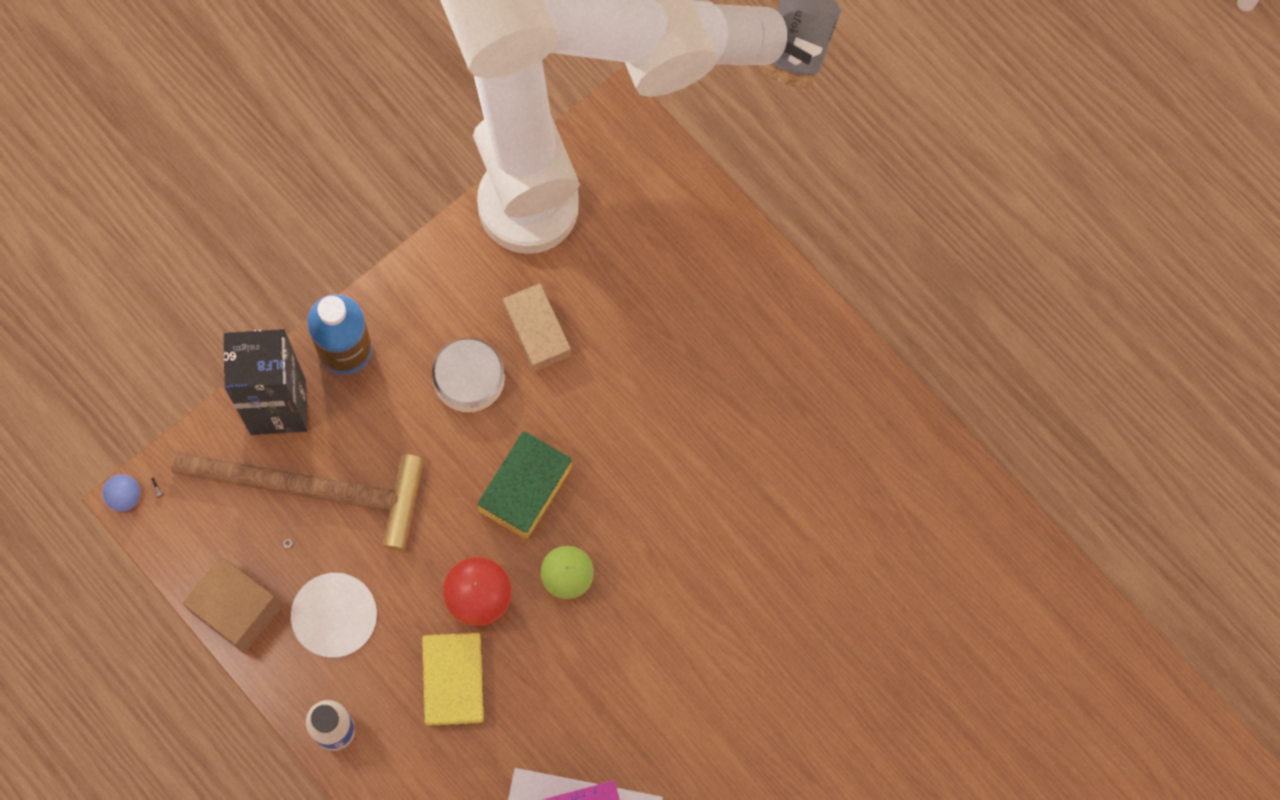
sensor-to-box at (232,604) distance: 241 centimeters
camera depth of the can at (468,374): 253 centimeters
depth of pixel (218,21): 337 centimeters
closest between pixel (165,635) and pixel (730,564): Pixel (730,564)
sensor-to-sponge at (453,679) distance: 245 centimeters
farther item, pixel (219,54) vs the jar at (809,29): Pixel (219,54)
